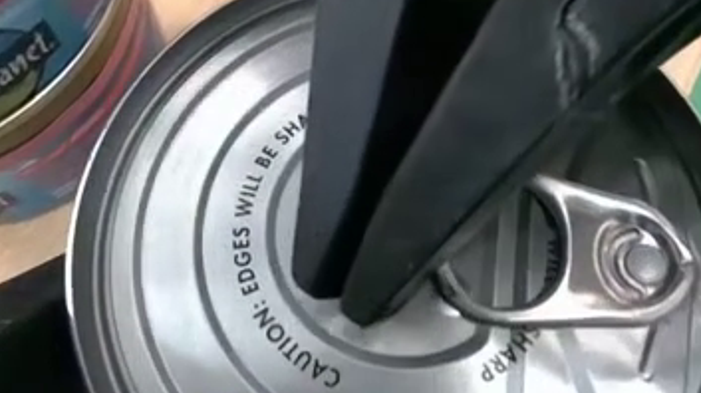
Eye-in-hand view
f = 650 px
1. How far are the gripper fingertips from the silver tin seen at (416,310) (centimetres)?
3.5 centimetres.
